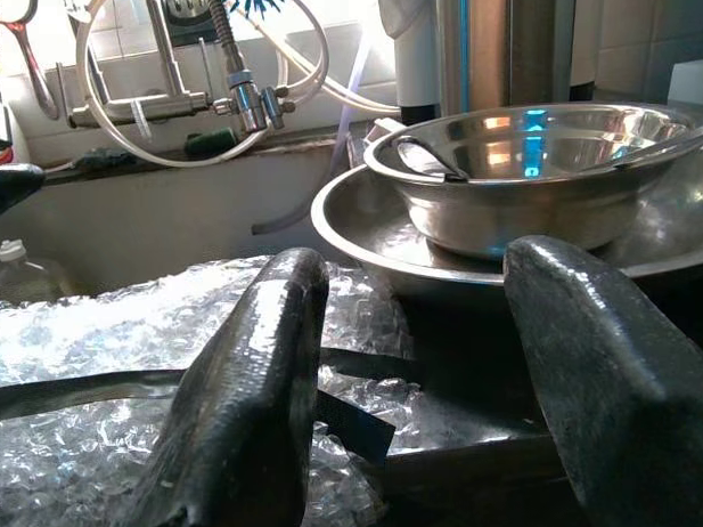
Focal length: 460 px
How far does point (541, 272) sit from the wide plate located at (360, 224)?
A: 6.3 inches B: 3.0 inches
A: 6.3 inches

How far does point (536, 342) sit from point (316, 518)?
A: 3.9 inches B: 2.6 inches
B: 2.6 inches

How far does point (442, 137) sit from point (529, 518)?
A: 24.1 inches B: 13.4 inches C: 43.1 inches D: 7.5 inches
D: 7.5 inches

How far does point (181, 58) sit from point (368, 451)?
A: 68.5 inches B: 38.9 inches C: 22.1 inches
C: 22.1 inches

i need the depth for the wide plate located at (360, 224)
A: 6.4 inches B: 9.3 inches C: 13.5 inches D: 19.5 inches
B: 9.3 inches

Is point (316, 518) nearer to the camera than point (442, 137), or the other way round?
A: point (316, 518) B: point (442, 137)
A: point (316, 518)

From this vantage point, how far off is point (541, 272)?
A: 3.2 inches B: 1.8 inches
A: 3.2 inches

What is the depth value of point (368, 451)?
A: 4.4 inches B: 2.7 inches
A: 4.4 inches

